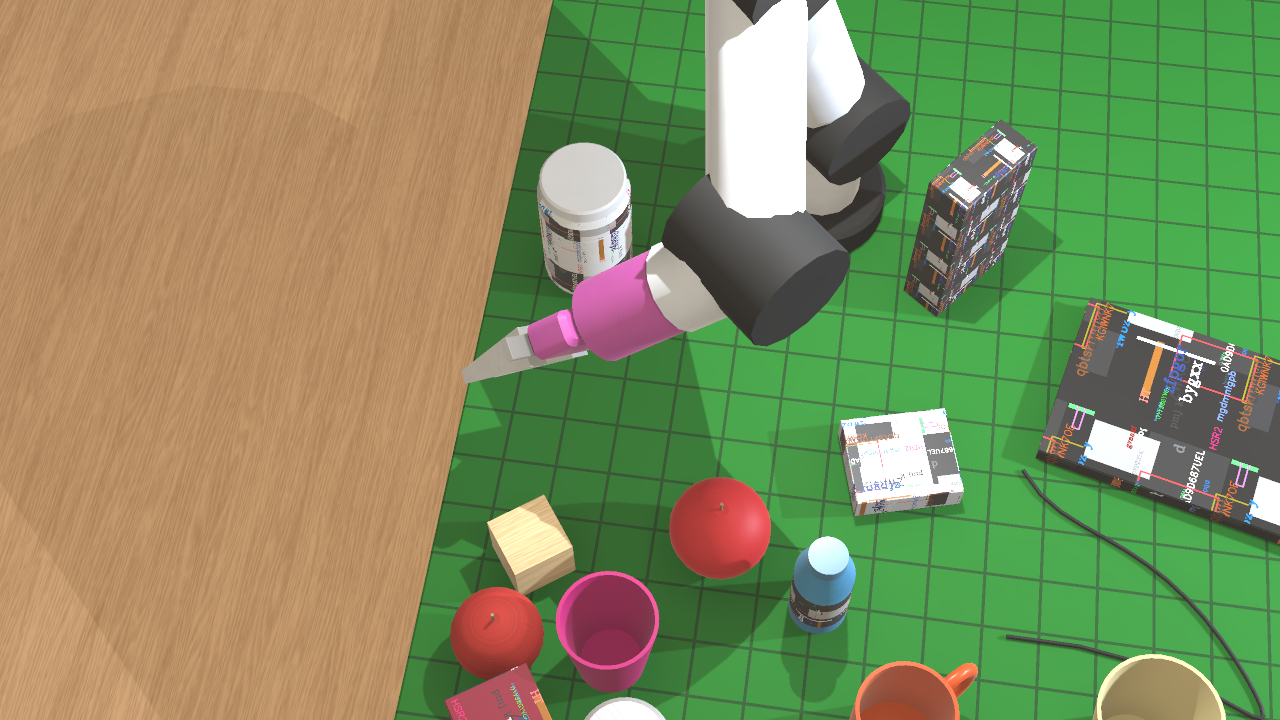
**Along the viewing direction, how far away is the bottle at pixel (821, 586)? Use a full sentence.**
The depth of the bottle at pixel (821, 586) is 1.3 m.

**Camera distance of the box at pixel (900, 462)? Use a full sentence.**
In this image, the depth of the box at pixel (900, 462) is roughly 1.4 m.

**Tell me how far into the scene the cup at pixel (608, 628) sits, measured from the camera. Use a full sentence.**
Looking through the camera, the cup at pixel (608, 628) is about 1.3 m away.

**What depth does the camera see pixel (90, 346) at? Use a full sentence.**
The image puts pixel (90, 346) at a depth of 2.4 m.

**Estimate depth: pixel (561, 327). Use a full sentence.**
From where the picture was taken, pixel (561, 327) is about 1.2 m away.

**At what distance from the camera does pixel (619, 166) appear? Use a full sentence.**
The range from the camera to pixel (619, 166) is 1.4 m.

